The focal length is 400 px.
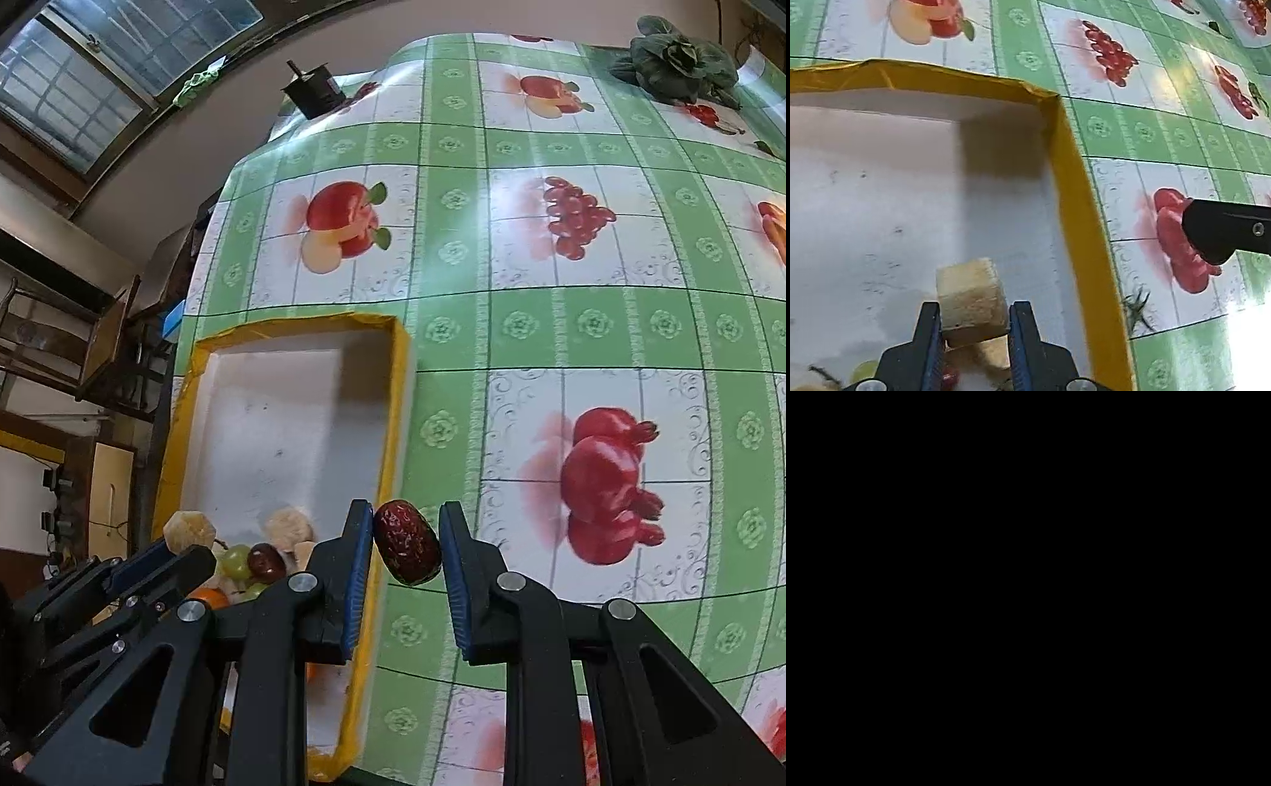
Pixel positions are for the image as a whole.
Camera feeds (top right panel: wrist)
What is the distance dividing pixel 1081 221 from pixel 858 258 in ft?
0.411

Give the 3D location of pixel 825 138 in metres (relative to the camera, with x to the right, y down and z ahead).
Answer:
(-0.119, -0.035, 0.209)

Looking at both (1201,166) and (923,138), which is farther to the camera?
(1201,166)

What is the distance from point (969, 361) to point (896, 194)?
10.2 cm

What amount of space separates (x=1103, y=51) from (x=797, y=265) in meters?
0.334

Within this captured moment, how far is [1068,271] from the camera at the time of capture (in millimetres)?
241

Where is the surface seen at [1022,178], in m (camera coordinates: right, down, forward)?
(-0.005, -0.011, 0.258)

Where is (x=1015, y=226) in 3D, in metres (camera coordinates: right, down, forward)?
(-0.009, 0.019, 0.240)

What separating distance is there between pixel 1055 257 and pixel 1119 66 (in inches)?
8.88

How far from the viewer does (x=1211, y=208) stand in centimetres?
15.5

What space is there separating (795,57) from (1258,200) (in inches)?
17.22

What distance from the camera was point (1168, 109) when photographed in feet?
1.226

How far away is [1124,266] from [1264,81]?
486 mm

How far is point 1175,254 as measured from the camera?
28.8cm

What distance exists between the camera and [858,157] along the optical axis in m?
0.214

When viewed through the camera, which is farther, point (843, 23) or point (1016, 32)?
point (1016, 32)

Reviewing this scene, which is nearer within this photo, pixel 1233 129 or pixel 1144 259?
pixel 1144 259

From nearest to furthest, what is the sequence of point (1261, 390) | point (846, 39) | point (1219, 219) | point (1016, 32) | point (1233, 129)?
1. point (1219, 219)
2. point (846, 39)
3. point (1261, 390)
4. point (1016, 32)
5. point (1233, 129)

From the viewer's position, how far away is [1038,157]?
270mm

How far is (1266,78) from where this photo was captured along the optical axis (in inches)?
21.77

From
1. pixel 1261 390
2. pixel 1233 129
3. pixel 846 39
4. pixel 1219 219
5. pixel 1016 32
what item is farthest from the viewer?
pixel 1233 129

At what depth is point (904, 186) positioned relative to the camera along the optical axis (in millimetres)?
220

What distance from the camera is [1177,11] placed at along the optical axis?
1.715 ft
